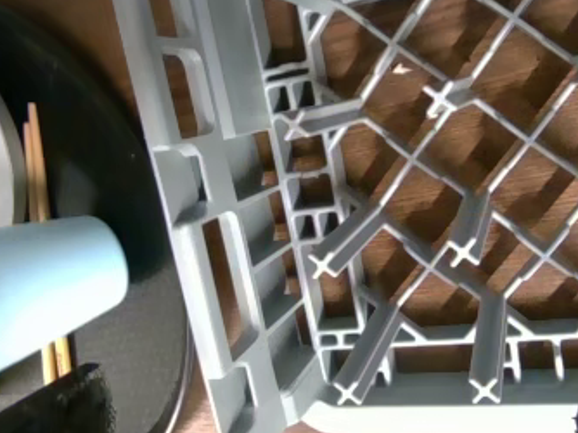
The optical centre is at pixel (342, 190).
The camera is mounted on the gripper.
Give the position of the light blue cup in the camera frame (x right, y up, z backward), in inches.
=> [-6.2, -1.6, -11.5]
